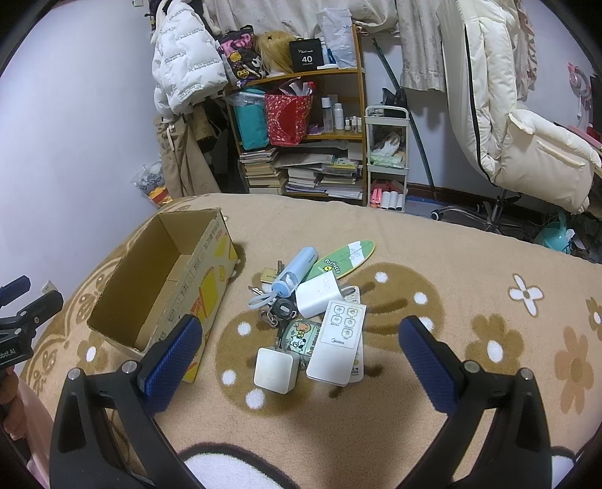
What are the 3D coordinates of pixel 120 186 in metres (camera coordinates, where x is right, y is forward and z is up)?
(-1.039, 1.015, 0.368)

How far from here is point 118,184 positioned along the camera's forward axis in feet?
3.273

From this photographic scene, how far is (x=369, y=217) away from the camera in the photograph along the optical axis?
46.5 centimetres

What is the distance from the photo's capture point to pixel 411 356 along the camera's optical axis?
0.277ft

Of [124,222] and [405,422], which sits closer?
[405,422]

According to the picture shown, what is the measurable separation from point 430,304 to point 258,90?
1.101m

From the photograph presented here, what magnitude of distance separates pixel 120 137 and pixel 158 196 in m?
0.461

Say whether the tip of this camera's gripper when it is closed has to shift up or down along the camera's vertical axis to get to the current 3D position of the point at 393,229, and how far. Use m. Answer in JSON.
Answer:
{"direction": "up", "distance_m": 0.076}

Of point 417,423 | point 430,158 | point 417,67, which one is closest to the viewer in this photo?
point 417,423

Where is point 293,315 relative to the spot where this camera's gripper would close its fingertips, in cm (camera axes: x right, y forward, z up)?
(-1.0, 18.3, -5.4)

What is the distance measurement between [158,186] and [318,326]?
1.297 meters

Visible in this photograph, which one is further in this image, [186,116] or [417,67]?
[186,116]

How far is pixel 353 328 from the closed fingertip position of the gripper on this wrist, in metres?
0.149

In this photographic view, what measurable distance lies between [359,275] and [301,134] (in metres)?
0.824

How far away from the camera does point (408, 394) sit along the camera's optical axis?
0.676 ft

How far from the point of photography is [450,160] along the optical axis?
1.027 m

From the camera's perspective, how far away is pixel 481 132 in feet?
1.469

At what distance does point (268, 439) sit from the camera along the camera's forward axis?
0.192 meters

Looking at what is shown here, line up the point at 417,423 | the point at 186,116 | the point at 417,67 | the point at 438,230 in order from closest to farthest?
the point at 417,423 < the point at 438,230 < the point at 417,67 < the point at 186,116

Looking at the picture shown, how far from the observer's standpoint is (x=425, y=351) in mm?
74

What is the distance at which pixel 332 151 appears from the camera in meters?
1.100

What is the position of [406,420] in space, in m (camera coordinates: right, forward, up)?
(0.118, 0.184, -0.188)

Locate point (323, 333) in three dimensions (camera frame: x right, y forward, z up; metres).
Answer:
(0.027, 0.253, -0.096)

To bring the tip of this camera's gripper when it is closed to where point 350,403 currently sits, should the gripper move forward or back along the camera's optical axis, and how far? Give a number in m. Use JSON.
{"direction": "forward", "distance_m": 0.085}

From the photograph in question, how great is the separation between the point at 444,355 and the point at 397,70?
1.278 metres

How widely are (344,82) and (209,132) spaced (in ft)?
2.515

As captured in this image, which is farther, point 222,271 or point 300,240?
point 300,240
